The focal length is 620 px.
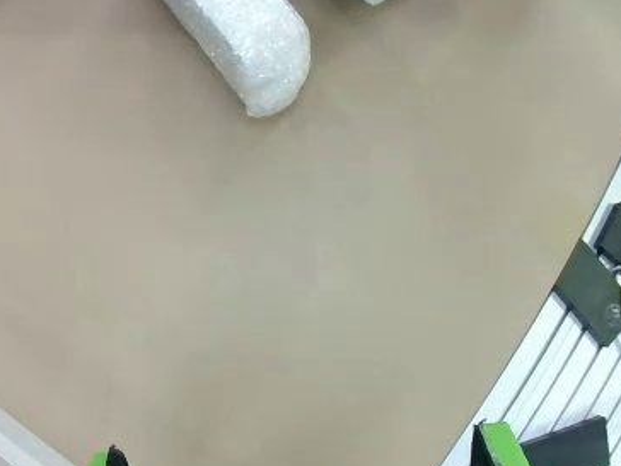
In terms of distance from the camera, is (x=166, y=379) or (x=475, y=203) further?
(x=475, y=203)

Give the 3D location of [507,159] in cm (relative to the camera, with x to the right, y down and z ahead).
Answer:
(16.0, -6.1, 48.3)

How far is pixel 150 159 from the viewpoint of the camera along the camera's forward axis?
45.0 cm

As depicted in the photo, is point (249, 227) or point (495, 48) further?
point (495, 48)

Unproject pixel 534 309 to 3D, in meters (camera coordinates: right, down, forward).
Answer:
(0.181, 0.059, 0.473)

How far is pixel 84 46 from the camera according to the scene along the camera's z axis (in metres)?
0.454

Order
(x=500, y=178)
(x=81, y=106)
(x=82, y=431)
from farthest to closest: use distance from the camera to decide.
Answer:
(x=500, y=178), (x=81, y=106), (x=82, y=431)

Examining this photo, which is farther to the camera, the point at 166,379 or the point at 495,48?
the point at 495,48

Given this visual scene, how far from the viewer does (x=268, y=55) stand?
388mm

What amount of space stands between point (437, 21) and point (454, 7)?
2.2cm

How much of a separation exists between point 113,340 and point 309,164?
196mm

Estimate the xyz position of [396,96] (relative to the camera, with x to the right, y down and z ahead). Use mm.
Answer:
(69, -108, 478)

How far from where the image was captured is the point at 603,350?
2.075ft

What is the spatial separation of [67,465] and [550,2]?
554 millimetres

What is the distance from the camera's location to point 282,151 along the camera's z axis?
0.463 meters

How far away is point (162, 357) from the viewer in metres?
0.435

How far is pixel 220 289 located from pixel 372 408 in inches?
5.69

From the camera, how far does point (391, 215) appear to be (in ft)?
1.532

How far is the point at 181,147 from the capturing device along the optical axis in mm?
454

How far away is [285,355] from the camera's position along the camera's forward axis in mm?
446

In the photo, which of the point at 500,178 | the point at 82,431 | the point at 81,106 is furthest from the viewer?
the point at 500,178

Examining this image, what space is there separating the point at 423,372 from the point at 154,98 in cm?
29.3

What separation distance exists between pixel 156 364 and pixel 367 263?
173 millimetres
